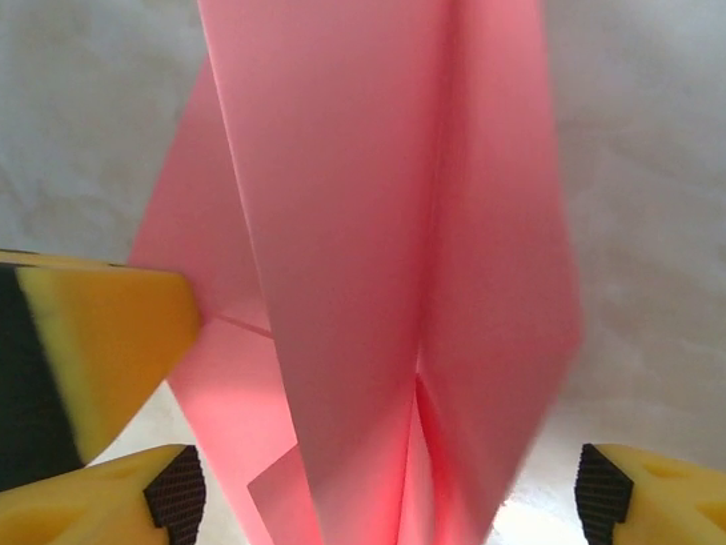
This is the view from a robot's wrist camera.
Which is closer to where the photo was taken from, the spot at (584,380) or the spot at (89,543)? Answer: the spot at (89,543)
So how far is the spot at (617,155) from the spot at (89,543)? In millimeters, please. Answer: 108 millimeters
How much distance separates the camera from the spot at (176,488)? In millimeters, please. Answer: 86 millimeters
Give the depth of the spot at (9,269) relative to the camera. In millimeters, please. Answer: 84 millimeters
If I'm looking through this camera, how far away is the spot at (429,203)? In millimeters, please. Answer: 111 millimeters
